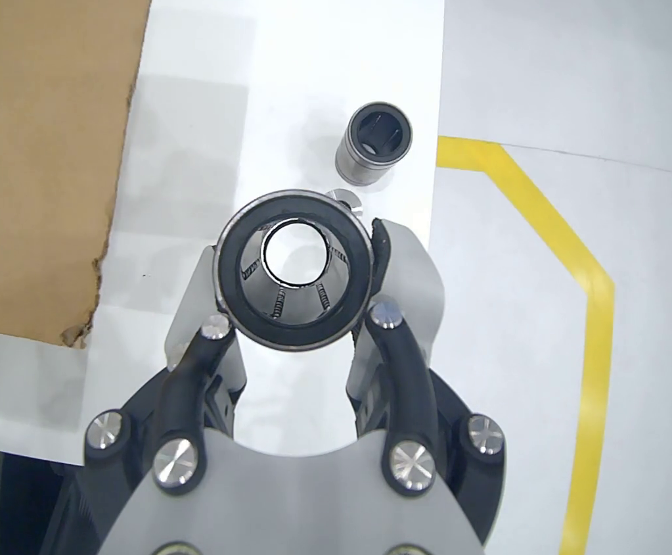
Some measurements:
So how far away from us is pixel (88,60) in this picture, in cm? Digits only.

12.0

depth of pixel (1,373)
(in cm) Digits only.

26.7

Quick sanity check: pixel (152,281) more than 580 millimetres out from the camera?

no

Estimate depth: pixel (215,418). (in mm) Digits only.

78

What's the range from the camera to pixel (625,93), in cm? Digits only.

99.1

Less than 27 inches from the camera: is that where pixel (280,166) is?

yes

